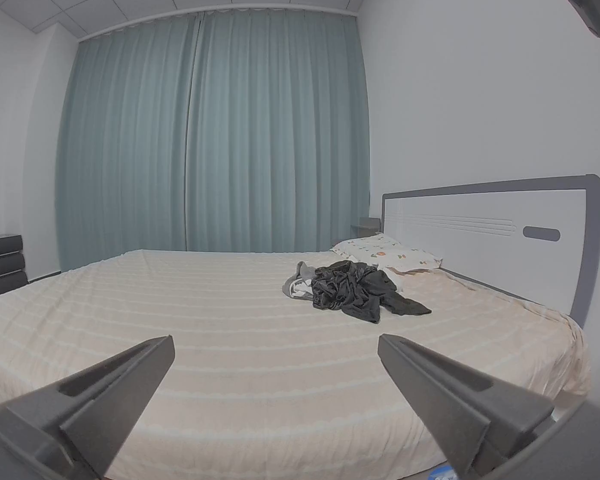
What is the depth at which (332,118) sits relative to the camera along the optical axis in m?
1.931

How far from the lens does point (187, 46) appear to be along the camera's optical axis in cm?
158.1

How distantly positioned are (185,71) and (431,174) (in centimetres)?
227.6

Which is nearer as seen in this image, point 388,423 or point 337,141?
point 388,423

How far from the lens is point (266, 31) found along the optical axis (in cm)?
169.2

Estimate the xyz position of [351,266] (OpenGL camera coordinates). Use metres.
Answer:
(0.197, -0.101, -0.847)

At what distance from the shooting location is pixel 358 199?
209.7 cm

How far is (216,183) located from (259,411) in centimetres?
184.0

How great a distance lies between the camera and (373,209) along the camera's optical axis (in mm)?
1999

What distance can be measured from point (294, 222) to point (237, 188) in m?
0.593

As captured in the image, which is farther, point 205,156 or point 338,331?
point 205,156

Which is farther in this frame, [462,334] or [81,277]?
[81,277]

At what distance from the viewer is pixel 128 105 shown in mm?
1577

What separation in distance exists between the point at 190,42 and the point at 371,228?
2.536 m

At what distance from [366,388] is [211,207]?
1834 millimetres

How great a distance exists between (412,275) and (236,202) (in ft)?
4.849

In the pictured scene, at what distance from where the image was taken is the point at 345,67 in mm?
1864

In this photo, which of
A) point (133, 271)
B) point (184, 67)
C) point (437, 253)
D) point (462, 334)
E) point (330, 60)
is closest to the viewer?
point (462, 334)

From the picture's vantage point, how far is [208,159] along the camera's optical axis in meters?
1.798

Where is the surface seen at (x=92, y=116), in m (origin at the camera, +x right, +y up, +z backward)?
(-2.125, 1.292, -1.514)

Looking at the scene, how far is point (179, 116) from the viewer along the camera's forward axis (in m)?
1.692

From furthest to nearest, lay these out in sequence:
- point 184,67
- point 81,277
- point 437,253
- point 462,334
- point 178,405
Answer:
point 184,67 > point 437,253 > point 81,277 > point 462,334 > point 178,405

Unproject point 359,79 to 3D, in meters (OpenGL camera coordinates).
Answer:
(0.634, 1.581, -1.899)
